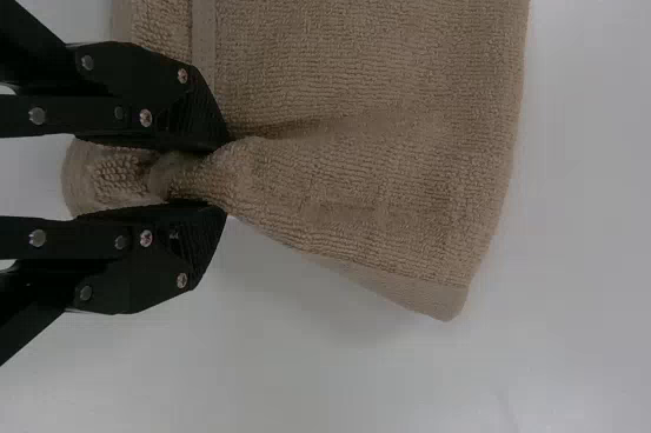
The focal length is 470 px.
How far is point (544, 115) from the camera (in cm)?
25.3
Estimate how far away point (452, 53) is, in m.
0.232
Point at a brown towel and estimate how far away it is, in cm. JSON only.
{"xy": [351, 26], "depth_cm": 21.2}
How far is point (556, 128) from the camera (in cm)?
25.5
